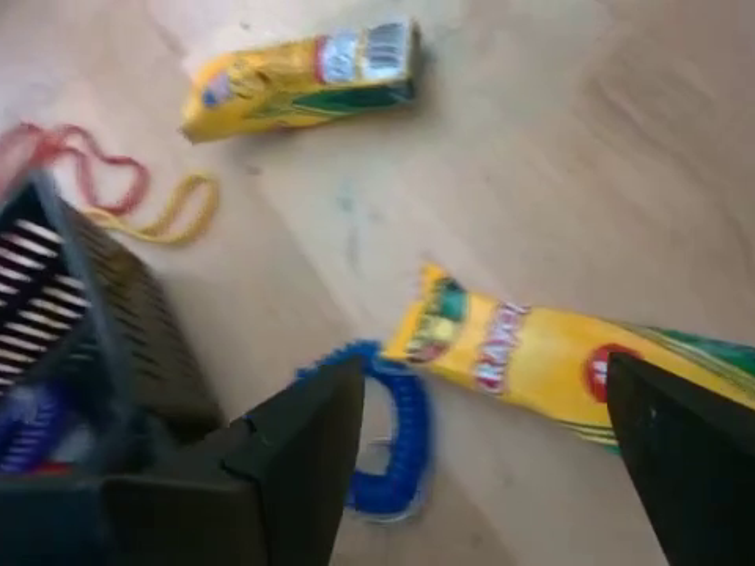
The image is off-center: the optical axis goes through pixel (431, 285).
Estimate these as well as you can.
Operator: Estimate the camera-relative 3D coordinates of the yellow pack. Units: inches. Axes: x right, y down, z forward.
Robot: 1.4, 0.8, 4.7
Operator: Tell me the x, y, z offset in inches from the gripper's fingertips to the blue coil, along camera axes x right, y down, z forward.
Robot: -0.8, 1.0, 1.6
